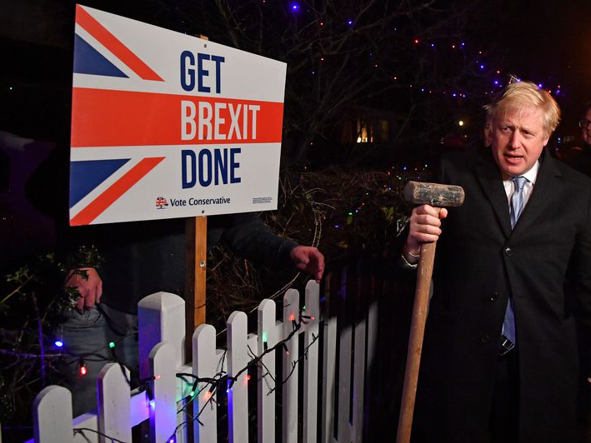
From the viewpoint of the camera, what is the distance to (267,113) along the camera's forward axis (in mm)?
2278

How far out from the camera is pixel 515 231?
7.77 feet

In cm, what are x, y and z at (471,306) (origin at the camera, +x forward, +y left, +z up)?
(243, -82, -39)

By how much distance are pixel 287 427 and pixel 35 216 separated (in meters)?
2.24

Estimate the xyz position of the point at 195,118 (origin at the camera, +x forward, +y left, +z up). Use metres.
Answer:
(1.97, 0.38, 0.39)

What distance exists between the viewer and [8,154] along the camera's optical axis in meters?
3.41

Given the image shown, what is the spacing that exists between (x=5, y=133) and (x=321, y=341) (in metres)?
2.75

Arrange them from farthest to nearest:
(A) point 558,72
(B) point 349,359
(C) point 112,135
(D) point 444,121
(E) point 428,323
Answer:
1. (A) point 558,72
2. (D) point 444,121
3. (B) point 349,359
4. (E) point 428,323
5. (C) point 112,135

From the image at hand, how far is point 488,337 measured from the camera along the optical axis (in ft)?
7.91

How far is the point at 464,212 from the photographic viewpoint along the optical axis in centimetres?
245

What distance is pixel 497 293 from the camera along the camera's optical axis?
2.38 metres

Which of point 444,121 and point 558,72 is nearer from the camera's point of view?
point 444,121

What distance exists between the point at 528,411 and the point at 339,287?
1.14 metres

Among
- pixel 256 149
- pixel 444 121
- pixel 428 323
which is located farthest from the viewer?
pixel 444 121

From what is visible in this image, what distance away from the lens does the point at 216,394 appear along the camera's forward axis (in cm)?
212

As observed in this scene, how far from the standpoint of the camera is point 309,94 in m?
7.17

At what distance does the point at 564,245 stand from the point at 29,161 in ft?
10.00

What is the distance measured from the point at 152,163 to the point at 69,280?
2.26ft

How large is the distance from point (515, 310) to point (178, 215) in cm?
155

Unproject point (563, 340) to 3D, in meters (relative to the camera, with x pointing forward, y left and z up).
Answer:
(2.46, -1.26, -0.56)

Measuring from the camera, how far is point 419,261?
88.3 inches

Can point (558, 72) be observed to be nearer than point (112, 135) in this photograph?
No

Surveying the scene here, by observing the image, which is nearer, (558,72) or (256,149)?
(256,149)
